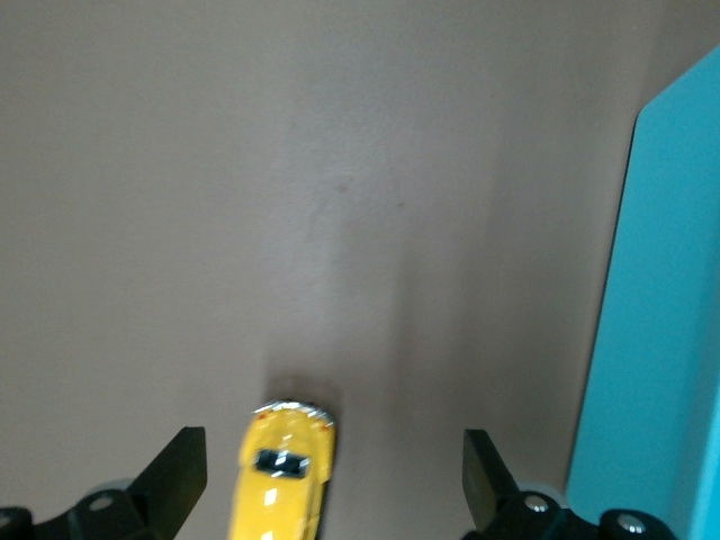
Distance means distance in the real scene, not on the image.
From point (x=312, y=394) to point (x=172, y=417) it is 80 mm.
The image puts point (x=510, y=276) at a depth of 228 mm.
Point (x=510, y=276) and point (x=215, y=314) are 160 mm apart.
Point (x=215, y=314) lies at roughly 239 mm from the camera.
